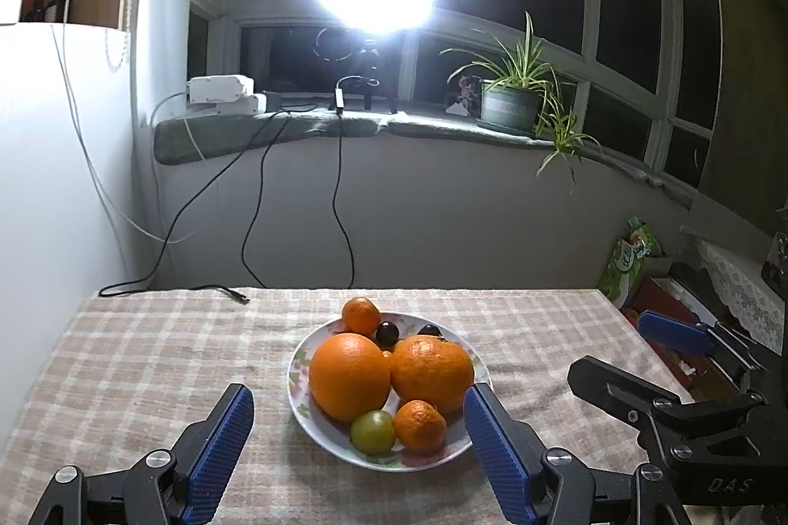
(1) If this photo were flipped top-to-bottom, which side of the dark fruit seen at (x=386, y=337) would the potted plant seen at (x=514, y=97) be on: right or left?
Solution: Right.
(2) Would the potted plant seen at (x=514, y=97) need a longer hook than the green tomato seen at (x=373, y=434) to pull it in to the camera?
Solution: Yes.
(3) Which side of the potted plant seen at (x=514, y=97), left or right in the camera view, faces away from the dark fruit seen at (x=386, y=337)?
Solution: Right.
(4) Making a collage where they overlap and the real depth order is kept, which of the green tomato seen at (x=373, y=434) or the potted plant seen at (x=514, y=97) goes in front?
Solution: The green tomato.
